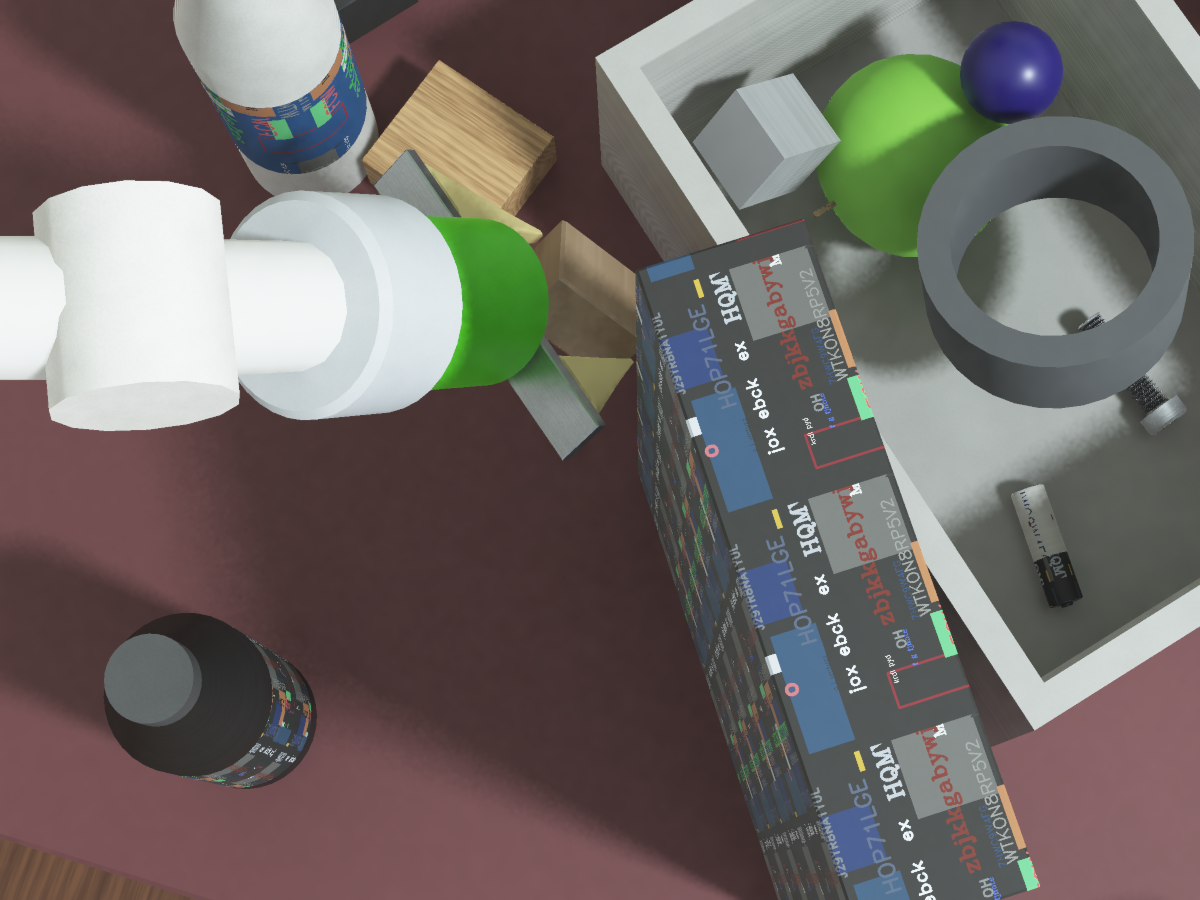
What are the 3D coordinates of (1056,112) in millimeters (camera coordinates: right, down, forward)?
(200, -148, 897)

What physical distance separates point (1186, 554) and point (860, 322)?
168 millimetres

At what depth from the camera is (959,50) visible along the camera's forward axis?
2.966 ft

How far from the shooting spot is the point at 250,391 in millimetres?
654

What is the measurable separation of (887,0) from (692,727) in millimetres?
321

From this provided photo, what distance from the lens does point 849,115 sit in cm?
82.4

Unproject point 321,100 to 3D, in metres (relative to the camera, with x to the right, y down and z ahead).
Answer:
(-0.109, -0.137, 0.801)

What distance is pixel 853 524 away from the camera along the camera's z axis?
566mm

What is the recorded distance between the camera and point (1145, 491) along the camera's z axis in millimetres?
862

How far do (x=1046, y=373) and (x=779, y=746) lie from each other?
0.718ft

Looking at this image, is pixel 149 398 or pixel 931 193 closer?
pixel 149 398

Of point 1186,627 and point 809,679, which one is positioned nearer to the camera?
point 809,679

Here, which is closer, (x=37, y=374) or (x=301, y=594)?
(x=37, y=374)

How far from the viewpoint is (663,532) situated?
82.7 cm

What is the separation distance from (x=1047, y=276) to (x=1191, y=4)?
0.145m

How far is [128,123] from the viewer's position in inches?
35.76

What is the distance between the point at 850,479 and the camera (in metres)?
0.568
